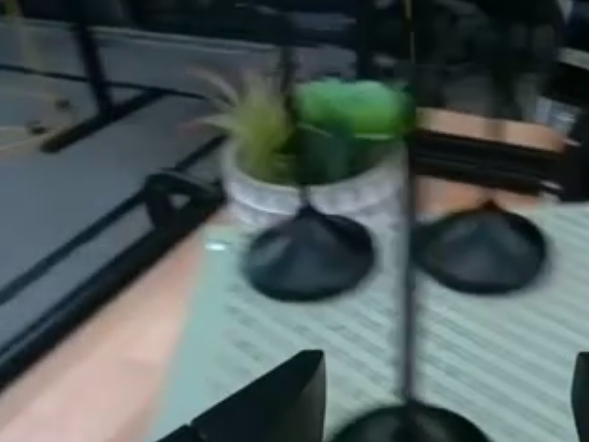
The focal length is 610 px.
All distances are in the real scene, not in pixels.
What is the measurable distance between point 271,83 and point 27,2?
4.41 meters

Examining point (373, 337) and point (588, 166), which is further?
point (588, 166)

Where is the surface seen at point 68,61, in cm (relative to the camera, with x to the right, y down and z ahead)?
(-127.1, -90.7, 382.4)

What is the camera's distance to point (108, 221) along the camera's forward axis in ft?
7.54

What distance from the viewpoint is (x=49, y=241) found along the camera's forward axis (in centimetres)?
222.2

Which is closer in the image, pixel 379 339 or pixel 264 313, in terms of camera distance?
pixel 379 339

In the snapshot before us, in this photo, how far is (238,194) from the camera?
1.446 feet

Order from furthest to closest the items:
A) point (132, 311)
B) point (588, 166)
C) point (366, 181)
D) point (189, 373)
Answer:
point (588, 166)
point (132, 311)
point (366, 181)
point (189, 373)

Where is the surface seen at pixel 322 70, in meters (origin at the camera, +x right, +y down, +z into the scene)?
(0.169, -0.824, 3.457)

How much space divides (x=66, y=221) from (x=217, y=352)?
86.38 inches

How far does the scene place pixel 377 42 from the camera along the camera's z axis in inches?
90.98

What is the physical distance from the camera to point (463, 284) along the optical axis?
0.28 meters

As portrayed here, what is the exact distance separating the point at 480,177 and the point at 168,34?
3661mm

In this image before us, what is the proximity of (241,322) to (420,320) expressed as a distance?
0.267 feet

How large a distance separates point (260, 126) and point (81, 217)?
205.8 centimetres

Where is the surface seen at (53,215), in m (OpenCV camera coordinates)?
(-0.856, -0.013, 2.372)

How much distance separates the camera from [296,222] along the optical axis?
302 mm

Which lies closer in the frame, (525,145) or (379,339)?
(379,339)

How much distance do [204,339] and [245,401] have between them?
19.8 cm

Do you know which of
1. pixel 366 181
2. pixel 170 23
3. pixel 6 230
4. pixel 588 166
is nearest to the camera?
pixel 366 181

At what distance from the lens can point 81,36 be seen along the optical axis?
111.09 inches

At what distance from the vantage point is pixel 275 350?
264mm

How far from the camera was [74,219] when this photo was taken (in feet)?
7.65
